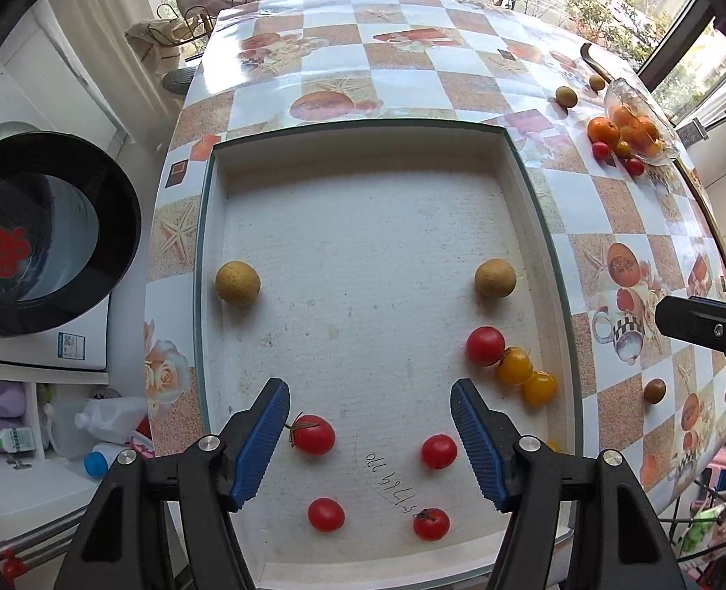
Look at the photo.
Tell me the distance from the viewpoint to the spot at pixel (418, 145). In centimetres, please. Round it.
20 centimetres
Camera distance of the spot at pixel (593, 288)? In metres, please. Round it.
0.19 metres
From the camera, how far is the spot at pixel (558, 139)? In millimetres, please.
224 millimetres
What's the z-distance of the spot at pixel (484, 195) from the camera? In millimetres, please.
200 millimetres
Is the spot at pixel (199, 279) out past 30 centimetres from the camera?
no
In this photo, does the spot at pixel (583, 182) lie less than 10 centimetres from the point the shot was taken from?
no
